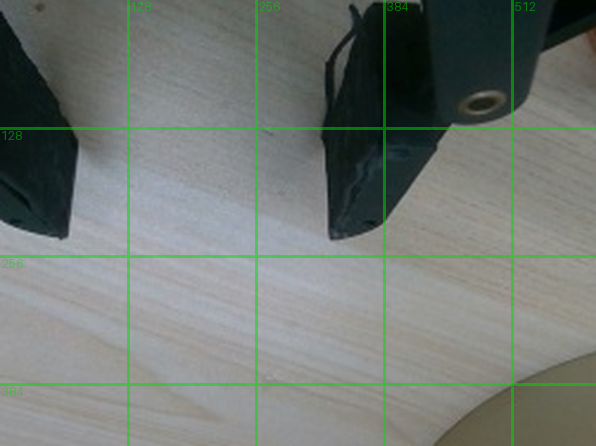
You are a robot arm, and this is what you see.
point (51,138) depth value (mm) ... 81
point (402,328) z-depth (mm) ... 139
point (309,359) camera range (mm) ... 142
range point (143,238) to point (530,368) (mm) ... 113
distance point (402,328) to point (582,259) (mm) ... 47
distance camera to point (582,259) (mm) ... 134
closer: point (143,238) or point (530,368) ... point (143,238)
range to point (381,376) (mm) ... 148
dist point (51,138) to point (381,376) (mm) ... 108
